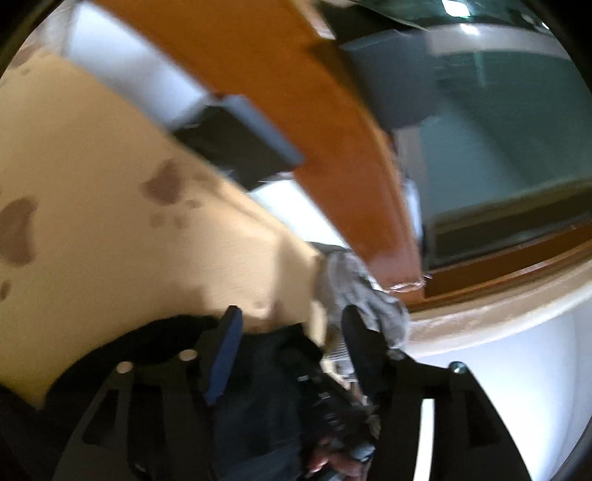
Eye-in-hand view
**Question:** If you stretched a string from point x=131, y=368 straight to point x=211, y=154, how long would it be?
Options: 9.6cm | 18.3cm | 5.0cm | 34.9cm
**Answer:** 18.3cm

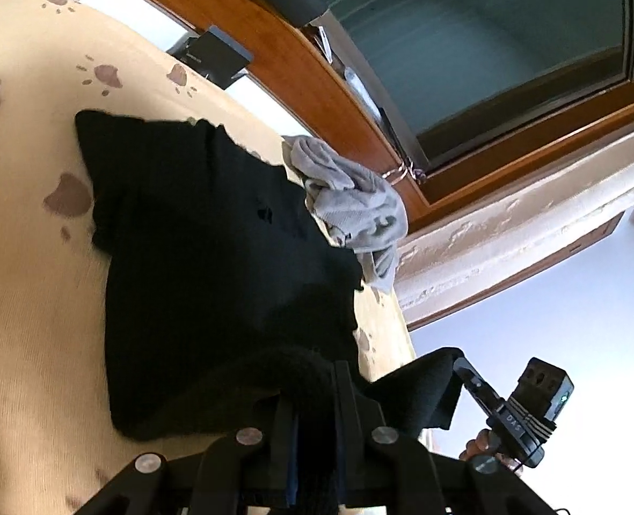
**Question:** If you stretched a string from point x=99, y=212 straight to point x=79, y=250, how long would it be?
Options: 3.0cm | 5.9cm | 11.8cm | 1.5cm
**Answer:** 3.0cm

